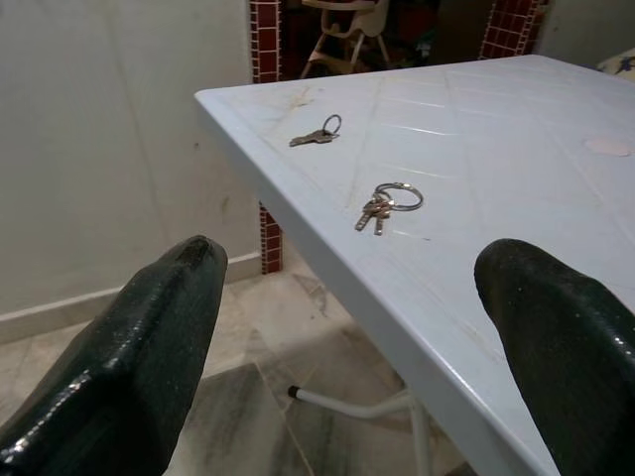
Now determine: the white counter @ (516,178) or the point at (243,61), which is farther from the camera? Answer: The point at (243,61).
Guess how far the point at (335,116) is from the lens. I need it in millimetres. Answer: Approximately 491 millimetres.
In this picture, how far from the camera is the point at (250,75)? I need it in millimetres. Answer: Approximately 981 millimetres.
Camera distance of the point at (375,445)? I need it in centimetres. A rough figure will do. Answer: Approximately 86 centimetres.
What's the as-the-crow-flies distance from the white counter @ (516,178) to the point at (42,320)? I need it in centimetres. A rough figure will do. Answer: Approximately 114 centimetres.
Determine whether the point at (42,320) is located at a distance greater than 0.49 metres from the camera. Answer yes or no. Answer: Yes.
